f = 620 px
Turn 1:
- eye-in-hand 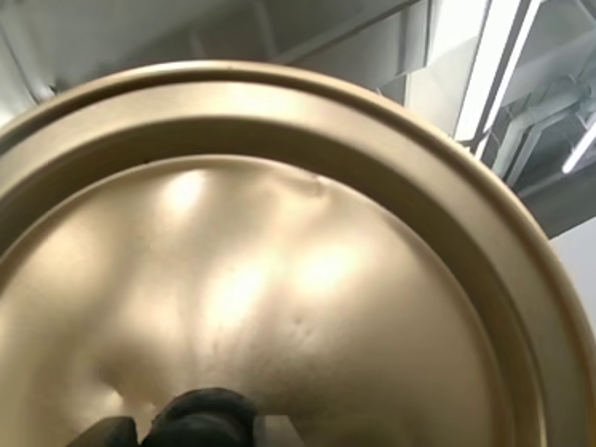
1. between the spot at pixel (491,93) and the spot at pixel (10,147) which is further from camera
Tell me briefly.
That's the spot at pixel (491,93).
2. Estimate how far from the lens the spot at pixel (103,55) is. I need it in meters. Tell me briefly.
1.91 meters, roughly.
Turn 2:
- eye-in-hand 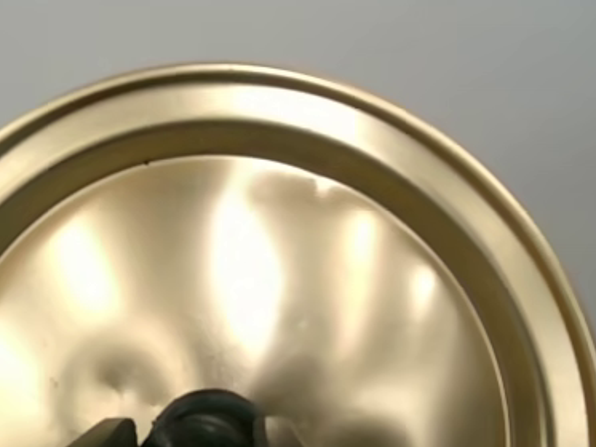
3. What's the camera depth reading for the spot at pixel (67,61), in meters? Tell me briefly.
It's 0.36 meters away.
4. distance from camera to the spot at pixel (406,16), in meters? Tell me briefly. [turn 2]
0.33 meters.
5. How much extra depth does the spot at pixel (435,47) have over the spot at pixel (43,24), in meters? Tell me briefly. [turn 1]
0.54 meters farther.
